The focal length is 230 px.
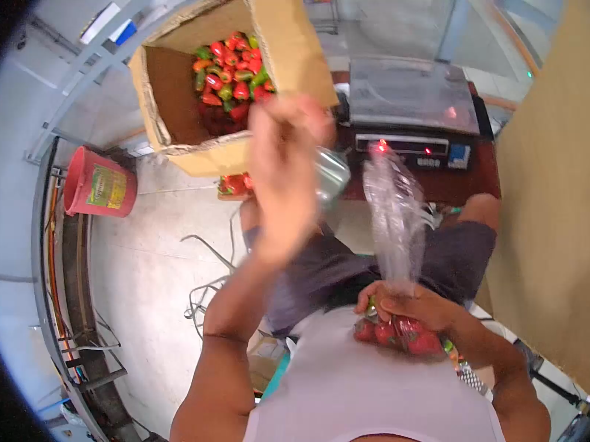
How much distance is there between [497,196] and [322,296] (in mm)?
585

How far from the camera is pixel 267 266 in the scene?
23.5 centimetres

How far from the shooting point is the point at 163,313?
1.26 m

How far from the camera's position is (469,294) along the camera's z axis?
0.36 m

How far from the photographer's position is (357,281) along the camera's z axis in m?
0.47

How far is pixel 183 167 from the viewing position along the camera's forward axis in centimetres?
45.9

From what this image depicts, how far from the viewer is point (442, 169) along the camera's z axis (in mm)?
504

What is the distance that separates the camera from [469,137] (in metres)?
0.42

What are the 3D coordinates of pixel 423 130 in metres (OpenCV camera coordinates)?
(0.305, -0.218, 0.452)

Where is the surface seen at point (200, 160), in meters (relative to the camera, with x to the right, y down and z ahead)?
(-0.199, -0.124, 0.434)

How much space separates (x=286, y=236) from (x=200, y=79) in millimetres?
641

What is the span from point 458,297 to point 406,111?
443 mm

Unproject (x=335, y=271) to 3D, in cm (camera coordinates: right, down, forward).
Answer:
(8.4, 10.9, 47.4)

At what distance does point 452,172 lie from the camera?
50.1 cm

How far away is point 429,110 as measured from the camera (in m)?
0.42
